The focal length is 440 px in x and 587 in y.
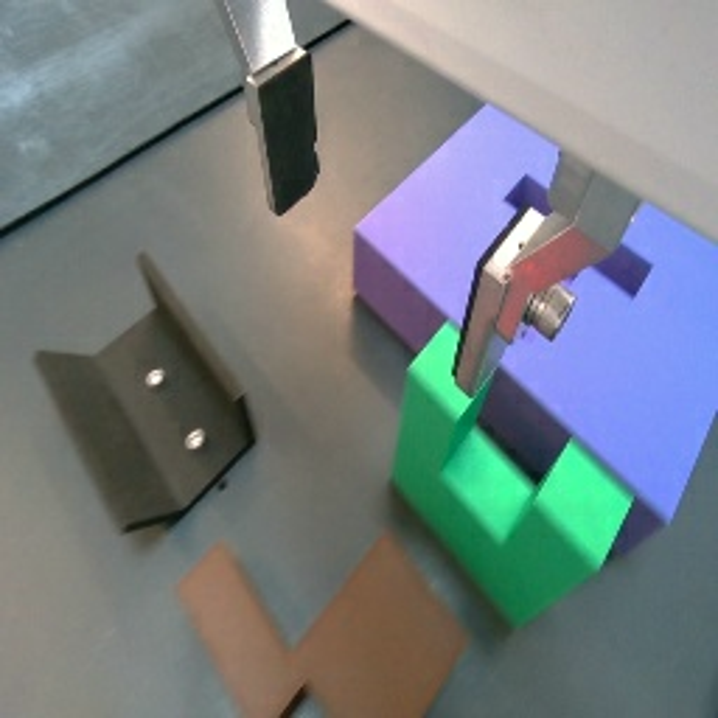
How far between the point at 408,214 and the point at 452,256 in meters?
0.04

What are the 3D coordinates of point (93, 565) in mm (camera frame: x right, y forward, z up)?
(-156, 263, -94)

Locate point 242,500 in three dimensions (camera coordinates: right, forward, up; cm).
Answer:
(-7.0, 28.2, -6.9)

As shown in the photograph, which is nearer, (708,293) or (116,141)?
(708,293)

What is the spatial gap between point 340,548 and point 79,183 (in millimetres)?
350

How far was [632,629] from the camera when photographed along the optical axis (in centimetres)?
25.3

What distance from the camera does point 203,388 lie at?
1.016 feet

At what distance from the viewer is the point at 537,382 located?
26.0cm

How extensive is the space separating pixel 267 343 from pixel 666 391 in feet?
0.87

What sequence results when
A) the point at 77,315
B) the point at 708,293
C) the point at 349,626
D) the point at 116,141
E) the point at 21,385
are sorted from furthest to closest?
the point at 116,141 > the point at 77,315 > the point at 21,385 > the point at 708,293 > the point at 349,626

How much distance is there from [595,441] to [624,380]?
4.1 centimetres

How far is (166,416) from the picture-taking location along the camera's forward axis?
29.9cm

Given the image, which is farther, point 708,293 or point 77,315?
point 77,315

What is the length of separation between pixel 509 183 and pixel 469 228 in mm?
53

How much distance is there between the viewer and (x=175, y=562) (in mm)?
264

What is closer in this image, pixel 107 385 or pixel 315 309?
pixel 107 385

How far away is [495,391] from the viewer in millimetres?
282

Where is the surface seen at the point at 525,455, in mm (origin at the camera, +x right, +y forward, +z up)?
(116, 289, -48)

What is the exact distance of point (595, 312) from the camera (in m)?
0.28

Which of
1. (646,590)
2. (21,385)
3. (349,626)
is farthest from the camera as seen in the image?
(21,385)

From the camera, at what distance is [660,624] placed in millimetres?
255

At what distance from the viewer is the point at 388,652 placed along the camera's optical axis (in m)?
0.22

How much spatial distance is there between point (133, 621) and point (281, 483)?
10.3 centimetres
